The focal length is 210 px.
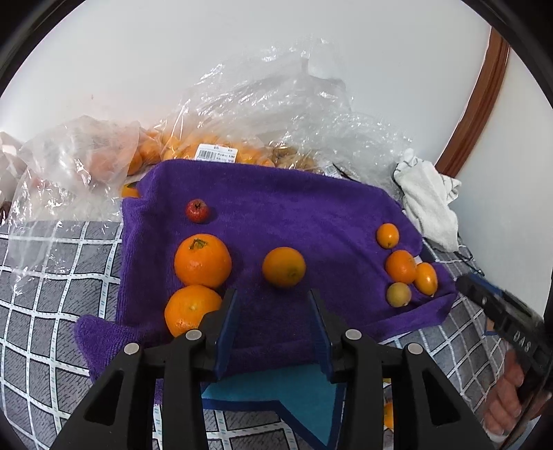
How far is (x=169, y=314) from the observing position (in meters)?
0.11

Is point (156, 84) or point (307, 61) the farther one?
point (307, 61)

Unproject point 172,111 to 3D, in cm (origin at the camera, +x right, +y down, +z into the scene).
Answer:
(-15.6, -19.7, 25.7)

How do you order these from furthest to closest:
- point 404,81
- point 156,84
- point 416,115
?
1. point 416,115
2. point 404,81
3. point 156,84

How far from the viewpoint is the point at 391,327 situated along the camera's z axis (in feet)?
0.45

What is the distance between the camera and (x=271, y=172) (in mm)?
253

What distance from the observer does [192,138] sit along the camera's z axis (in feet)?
0.87

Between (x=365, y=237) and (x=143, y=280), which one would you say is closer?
(x=143, y=280)

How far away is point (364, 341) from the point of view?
0.07 m

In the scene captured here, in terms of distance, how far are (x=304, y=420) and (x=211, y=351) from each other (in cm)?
10.6

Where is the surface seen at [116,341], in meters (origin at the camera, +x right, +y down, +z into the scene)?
(-0.082, 0.054, 0.079)

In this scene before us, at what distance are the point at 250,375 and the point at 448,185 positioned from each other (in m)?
0.45

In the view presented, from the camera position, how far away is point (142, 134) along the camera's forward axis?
0.24m

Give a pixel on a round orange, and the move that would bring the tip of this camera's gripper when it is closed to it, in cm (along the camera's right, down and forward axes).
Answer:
(283, 267), offset (0.8, -1.3, 3.3)

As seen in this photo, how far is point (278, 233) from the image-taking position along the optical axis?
0.732 feet

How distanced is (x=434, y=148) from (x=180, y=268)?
684mm

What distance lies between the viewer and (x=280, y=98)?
29.1 centimetres

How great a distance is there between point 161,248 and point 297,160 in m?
0.23

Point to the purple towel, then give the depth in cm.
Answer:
(294,215), 25.2 cm
